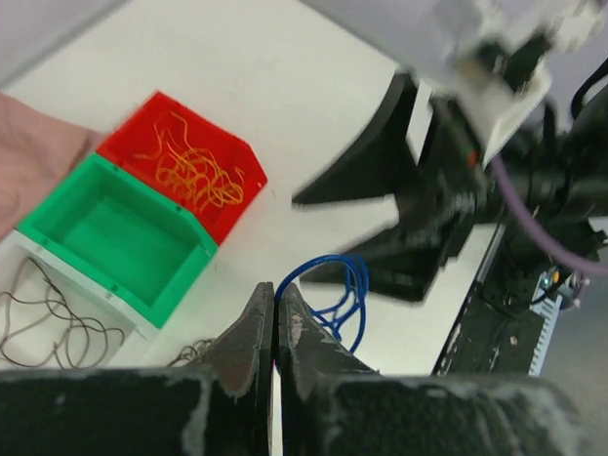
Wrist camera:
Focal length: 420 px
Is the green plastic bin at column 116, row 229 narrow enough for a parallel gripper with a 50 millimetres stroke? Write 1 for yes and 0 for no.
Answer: 0
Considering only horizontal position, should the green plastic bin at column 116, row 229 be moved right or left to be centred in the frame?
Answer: right
